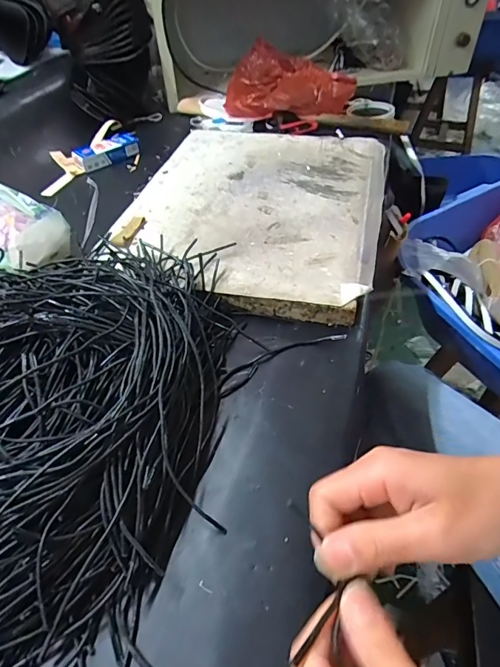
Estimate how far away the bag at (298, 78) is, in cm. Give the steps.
Edge pixels: (228, 83), (356, 82)
True size ≈ 24.6 cm
Apparent size = √((356 − 228)² + (83 − 82)²) = 128 px
Focal length ≈ 420 px
Depth = focal length × true size / apparent size = 420 × 24.6 / 128 = 80.7 cm
